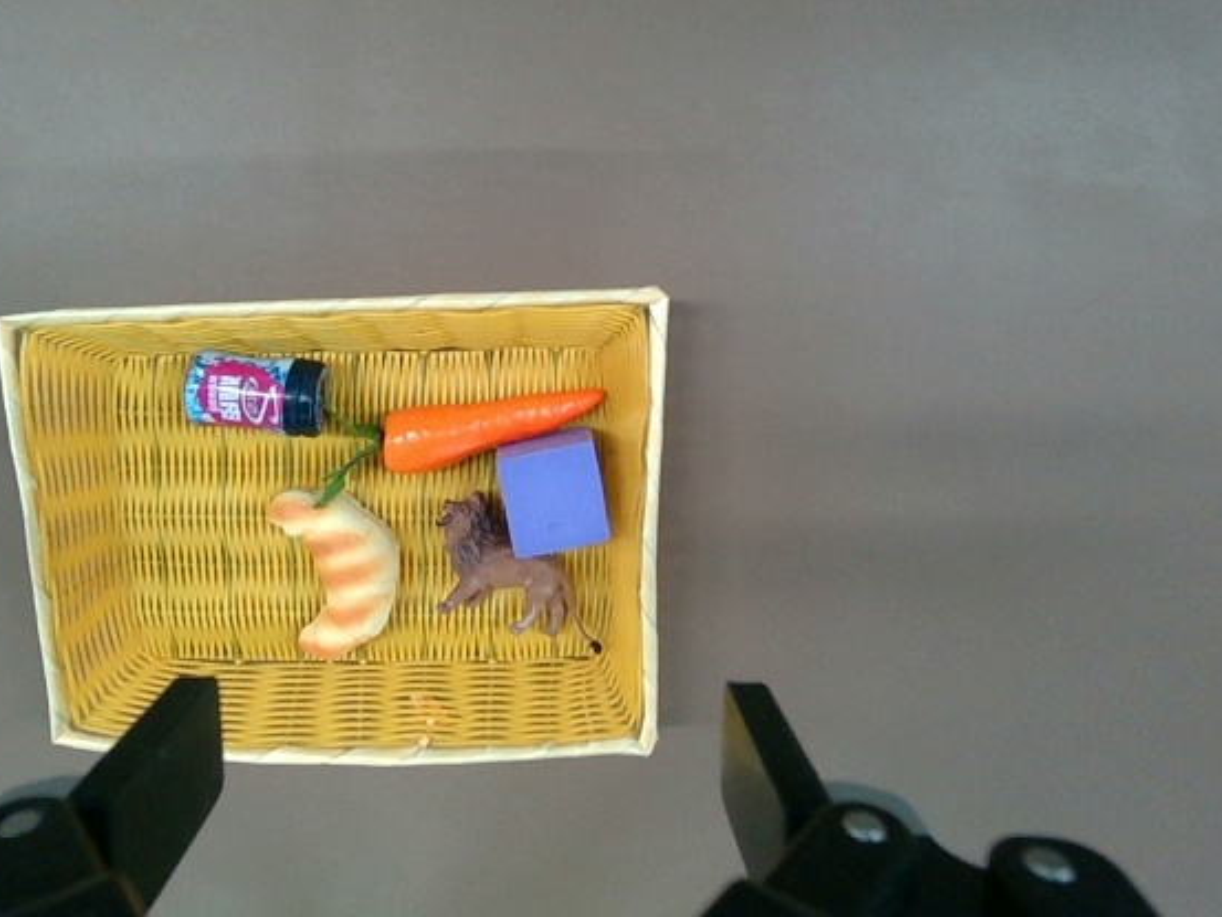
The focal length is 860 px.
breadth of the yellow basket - 0.384 m
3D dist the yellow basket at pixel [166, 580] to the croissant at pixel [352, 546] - 0.148 m
